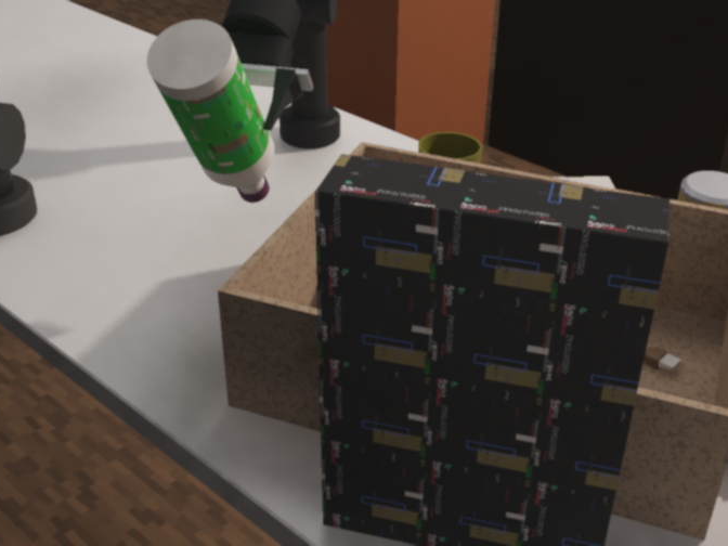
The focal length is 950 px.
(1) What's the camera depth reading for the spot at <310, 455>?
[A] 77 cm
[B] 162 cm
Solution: [A] 77 cm
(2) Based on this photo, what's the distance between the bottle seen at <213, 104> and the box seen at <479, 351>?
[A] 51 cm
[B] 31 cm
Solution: [B] 31 cm
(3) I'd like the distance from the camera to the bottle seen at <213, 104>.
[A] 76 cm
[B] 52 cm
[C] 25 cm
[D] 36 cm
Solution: [A] 76 cm
